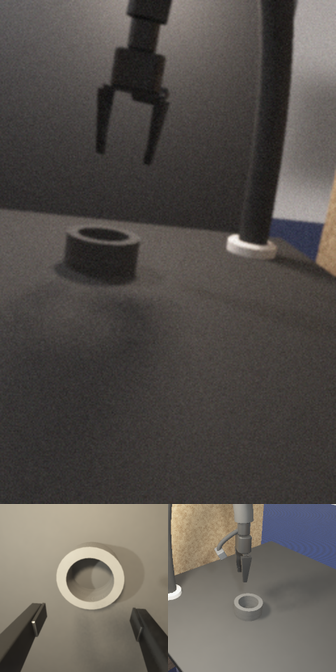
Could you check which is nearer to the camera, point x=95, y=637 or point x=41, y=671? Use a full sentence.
Point x=95, y=637 and point x=41, y=671 differ in depth, and the closer of them is point x=95, y=637.
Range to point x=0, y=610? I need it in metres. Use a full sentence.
From the viewpoint of this photo, point x=0, y=610 is 0.324 meters away.
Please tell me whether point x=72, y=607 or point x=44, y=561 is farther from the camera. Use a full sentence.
Of point x=72, y=607 and point x=44, y=561, the camera is farther from point x=72, y=607.
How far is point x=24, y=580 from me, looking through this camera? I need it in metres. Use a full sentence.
The z-distance from the camera to point x=24, y=580 is 0.279 meters.
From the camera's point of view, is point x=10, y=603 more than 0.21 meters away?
Yes.
